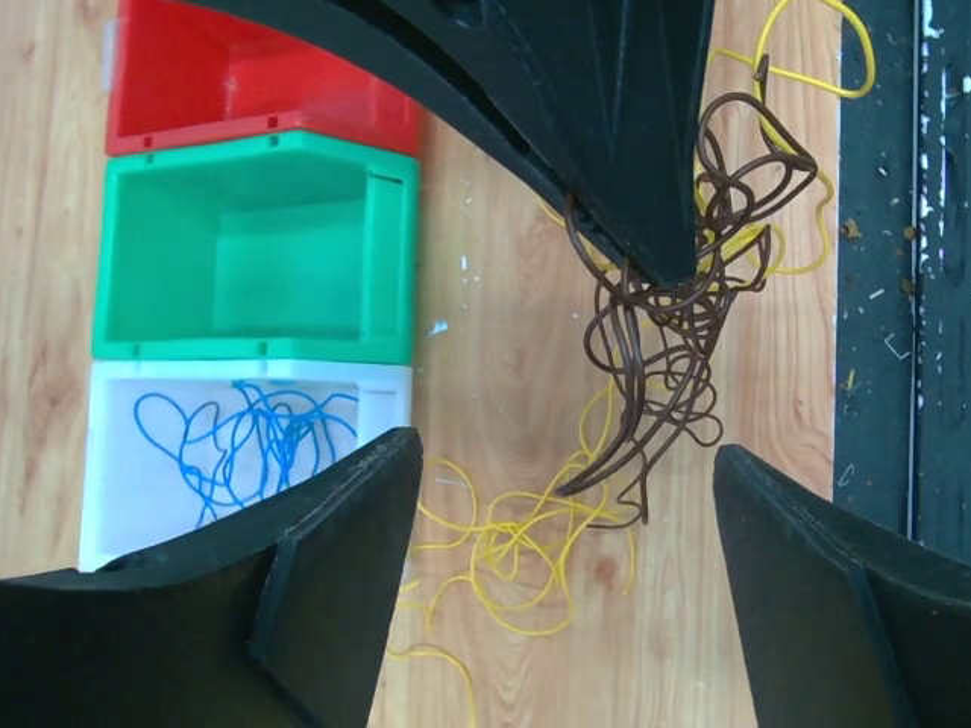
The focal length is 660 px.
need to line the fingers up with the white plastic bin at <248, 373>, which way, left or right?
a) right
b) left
b
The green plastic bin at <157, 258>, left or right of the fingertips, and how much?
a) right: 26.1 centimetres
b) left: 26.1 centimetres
b
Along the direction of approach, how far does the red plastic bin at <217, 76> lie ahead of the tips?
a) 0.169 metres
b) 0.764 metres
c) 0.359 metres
c
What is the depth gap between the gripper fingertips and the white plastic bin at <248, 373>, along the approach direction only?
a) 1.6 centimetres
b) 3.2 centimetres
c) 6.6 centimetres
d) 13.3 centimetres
d
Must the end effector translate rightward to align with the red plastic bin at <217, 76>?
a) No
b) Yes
a
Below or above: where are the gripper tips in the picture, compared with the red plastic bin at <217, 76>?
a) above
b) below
b
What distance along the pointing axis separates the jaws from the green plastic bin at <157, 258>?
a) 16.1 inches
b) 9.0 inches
b
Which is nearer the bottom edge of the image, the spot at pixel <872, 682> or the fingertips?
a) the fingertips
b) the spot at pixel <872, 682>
b
